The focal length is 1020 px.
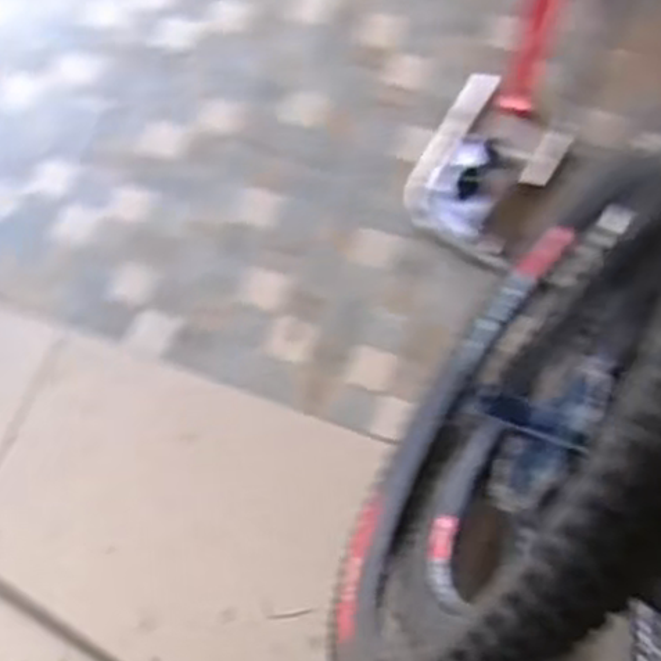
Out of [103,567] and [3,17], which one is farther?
[3,17]

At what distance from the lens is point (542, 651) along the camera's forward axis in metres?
0.83

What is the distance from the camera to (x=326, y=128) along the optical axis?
5.760ft

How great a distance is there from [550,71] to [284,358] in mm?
612

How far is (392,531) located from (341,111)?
2.517 feet

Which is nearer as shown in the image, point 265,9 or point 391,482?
point 391,482

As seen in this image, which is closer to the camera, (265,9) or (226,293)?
(226,293)

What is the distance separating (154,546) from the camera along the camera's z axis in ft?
4.74

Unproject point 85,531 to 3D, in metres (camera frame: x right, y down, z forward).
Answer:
(-0.357, 0.293, 1.458)

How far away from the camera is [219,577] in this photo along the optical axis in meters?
1.42

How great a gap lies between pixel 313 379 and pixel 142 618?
1.441 ft

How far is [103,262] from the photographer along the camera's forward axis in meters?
1.69

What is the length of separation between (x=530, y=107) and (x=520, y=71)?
6.7 cm

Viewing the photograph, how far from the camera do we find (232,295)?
1637 mm

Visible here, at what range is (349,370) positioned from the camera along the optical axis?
1.56 m

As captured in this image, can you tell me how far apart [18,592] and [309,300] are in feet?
2.01

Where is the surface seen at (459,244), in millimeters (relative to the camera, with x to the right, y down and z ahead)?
(203, -131, 1653)

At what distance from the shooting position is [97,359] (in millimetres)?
1573

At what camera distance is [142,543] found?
1.44 metres

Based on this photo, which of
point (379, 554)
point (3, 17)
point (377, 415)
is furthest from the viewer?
point (3, 17)

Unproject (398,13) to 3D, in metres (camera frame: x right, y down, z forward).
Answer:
(0.116, -0.538, 1.849)

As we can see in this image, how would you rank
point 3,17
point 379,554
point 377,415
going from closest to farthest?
point 379,554, point 377,415, point 3,17

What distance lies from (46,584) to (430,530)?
0.56 metres
